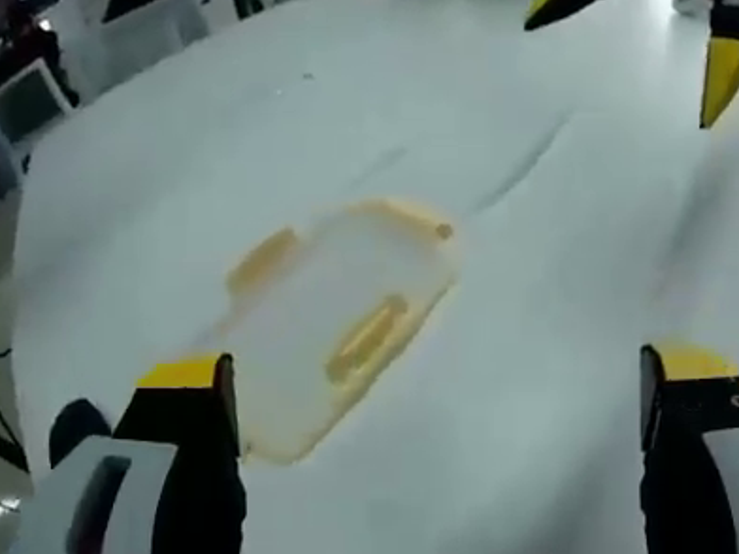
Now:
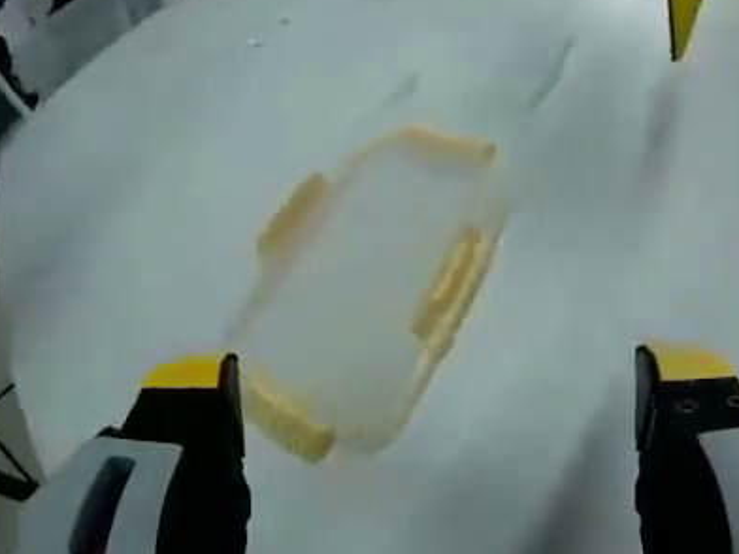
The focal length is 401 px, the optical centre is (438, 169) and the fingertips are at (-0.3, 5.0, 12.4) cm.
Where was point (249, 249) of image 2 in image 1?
[222, 282]
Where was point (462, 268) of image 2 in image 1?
[379, 333]
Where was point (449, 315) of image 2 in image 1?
[363, 369]
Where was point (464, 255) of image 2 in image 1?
[381, 323]
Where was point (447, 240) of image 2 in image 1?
[375, 306]
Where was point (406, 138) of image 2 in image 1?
[375, 209]
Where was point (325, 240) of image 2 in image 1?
[286, 286]
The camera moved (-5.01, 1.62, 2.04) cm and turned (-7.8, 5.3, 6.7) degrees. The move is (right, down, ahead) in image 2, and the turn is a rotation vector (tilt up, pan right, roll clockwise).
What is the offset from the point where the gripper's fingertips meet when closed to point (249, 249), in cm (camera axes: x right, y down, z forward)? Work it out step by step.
Match in image 1: (222, 282)
Lens distortion: too large to triangulate
Estimated depth ≈ 22.9 cm
Right of the camera ≈ -11.8 cm
Down from the camera ≈ 5.0 cm
Offset = (right, down, depth) − fingertips = (-11.8, 5.0, 22.9) − (-0.3, 5.0, 12.4) = (-11.5, 0.0, 10.5) cm
Between the fingers? no
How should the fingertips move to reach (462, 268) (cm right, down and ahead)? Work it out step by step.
Match in image 1: (379, 333)
Lens distortion: small
Without the rotation = (379, 333) rotated by (7.8, -5.3, -6.7) degrees = (360, 282)
Disparity in x = 360 − 462 = -102 px
Pixels from centre = 360 − 438 = -78 px
Depth = (focal length × move right − pixels from centre × move ahead) ÷ disparity = (401 × (-5.01) − (-78) × 2.04) ÷ (-102) = (-2009.01 − (-159.12)) ÷ (-102) = -1849.89 ÷ (-102) = 18.1 cm
Right of the camera = (x − centre x) × depth ÷ focal length = (462 − 438) × 18.1 ÷ 401 = 1.1 cm
Down from the camera = (y − centre y) × depth ÷ focal length = (268 − 169) × 18.1 ÷ 401 = 4.5 cm
Offset = (right, down, depth) − fingertips = (1.1, 4.5, 18.1) − (-0.3, 5.0, 12.4) = (1.4, -0.5, 5.7) cm
Between the fingers? no
